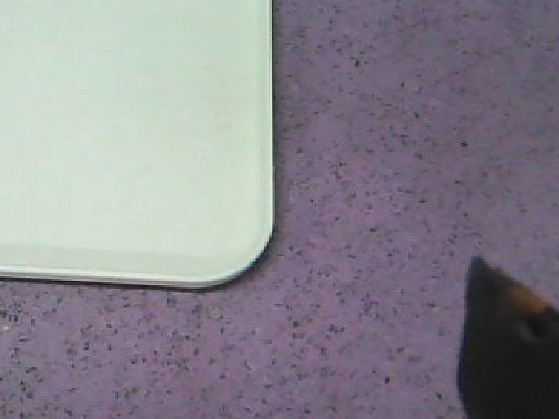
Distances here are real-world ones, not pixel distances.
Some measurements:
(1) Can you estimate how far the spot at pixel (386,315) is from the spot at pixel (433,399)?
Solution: approx. 3.7 centimetres
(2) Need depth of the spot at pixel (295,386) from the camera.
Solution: approx. 30.8 centimetres
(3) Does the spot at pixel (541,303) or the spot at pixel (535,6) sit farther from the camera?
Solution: the spot at pixel (535,6)
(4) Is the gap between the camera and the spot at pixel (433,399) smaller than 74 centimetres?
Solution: yes
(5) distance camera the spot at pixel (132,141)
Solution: approx. 35.2 centimetres
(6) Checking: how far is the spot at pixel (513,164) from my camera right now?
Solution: approx. 37.9 centimetres
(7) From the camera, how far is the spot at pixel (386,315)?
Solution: approx. 32.9 centimetres
